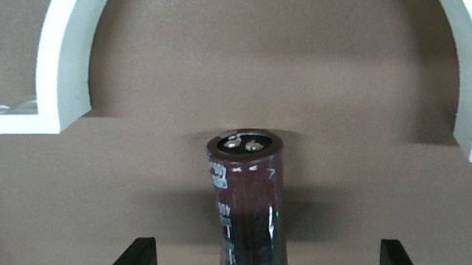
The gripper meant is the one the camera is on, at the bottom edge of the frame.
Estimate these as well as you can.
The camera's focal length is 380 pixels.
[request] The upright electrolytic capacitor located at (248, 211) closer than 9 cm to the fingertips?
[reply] yes
